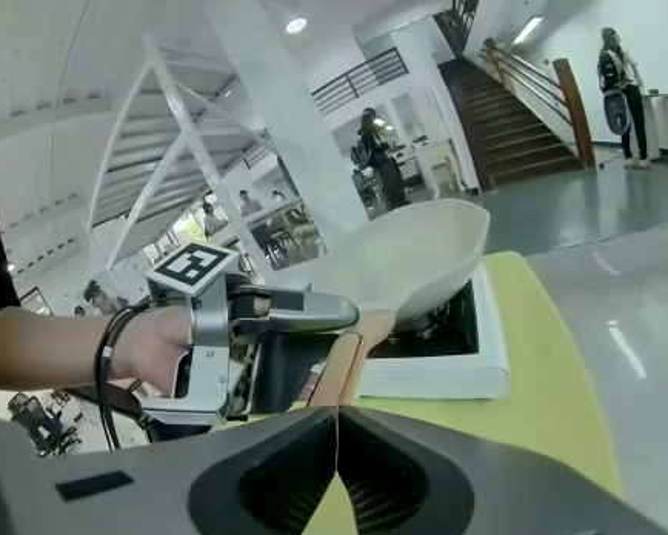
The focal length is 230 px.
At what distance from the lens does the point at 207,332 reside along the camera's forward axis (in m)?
0.17

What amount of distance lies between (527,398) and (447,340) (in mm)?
139

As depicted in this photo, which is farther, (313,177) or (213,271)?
(313,177)

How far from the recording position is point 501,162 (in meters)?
2.60

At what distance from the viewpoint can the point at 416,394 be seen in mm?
292

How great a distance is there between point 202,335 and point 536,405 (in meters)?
0.39

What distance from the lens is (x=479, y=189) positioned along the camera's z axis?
2.59 m

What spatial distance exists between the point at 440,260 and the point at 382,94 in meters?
7.18

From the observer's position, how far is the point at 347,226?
136.0 cm

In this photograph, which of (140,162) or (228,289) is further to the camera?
(140,162)

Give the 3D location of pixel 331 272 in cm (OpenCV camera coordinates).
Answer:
(-0.5, 1.0, 46.2)

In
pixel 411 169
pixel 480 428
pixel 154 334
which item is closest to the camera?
pixel 154 334

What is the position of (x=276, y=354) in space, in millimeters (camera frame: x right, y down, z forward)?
(-55, 82, 209)

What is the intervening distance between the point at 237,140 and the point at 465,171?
2776mm

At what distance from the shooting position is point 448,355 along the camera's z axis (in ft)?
0.87

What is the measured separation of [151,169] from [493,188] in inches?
143.69

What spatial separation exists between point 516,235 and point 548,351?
5.251 feet

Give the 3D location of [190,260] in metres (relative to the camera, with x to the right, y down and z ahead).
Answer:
(-0.137, -0.009, 0.203)

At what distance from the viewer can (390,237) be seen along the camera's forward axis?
0.50m

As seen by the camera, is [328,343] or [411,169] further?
[411,169]

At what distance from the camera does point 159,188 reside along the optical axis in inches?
42.67

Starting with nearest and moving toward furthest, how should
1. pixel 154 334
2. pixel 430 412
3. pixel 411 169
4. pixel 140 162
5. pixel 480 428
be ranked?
1. pixel 154 334
2. pixel 480 428
3. pixel 430 412
4. pixel 140 162
5. pixel 411 169

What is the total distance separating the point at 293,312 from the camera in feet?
0.64
